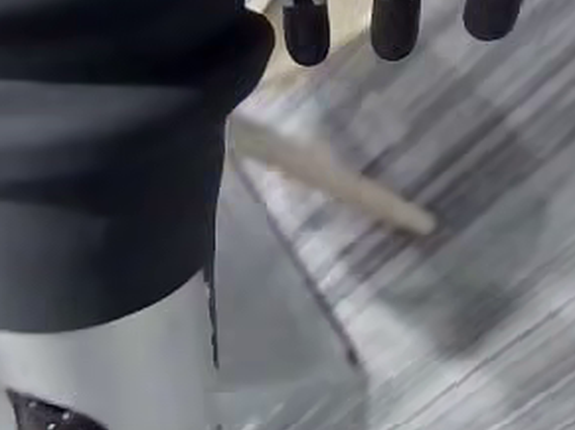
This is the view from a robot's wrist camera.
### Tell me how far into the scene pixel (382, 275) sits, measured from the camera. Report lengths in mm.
654 millimeters

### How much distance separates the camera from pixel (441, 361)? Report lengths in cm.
61.1 centimeters

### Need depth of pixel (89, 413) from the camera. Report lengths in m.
0.091 meters

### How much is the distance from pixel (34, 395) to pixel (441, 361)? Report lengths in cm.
57.0 centimeters

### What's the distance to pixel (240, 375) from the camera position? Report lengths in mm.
449 millimeters

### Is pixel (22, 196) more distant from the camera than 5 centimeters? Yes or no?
yes

